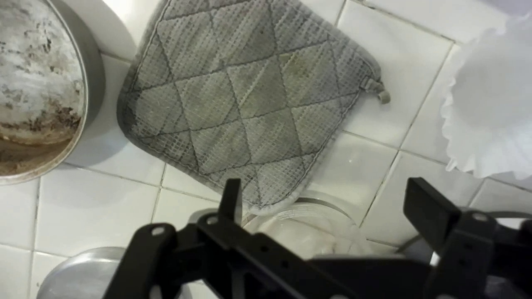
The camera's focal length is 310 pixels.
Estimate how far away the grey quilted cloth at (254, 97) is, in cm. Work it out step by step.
True size ≈ 20.1 cm
Endpoints: (147, 27), (331, 147)
Size in the image = √((331 - 147)² + (147 - 27)²) = 220 px
Depth = focal length × true size / size in the image = 310 × 20.1 / 220 = 28.3 cm
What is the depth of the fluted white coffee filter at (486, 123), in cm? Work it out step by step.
True size ≈ 13.1 cm
Endpoints: (486, 33), (486, 177)
Size in the image = 177 - 33 = 144 px
Depth = focal length × true size / size in the image = 310 × 13.1 / 144 = 28.2 cm
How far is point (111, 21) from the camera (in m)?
0.257
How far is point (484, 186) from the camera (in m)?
0.340
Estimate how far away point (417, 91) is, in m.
0.296
